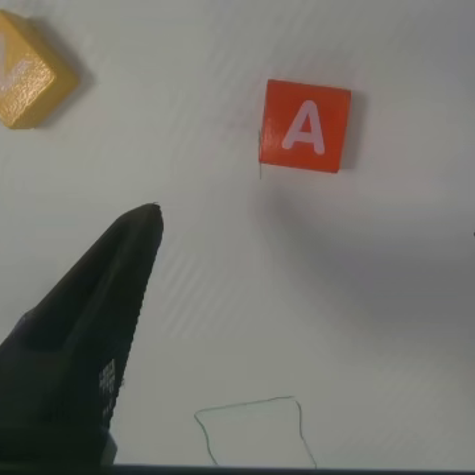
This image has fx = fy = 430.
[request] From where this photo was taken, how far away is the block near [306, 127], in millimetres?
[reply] 152 millimetres
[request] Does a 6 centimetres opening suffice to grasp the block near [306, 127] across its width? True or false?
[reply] True
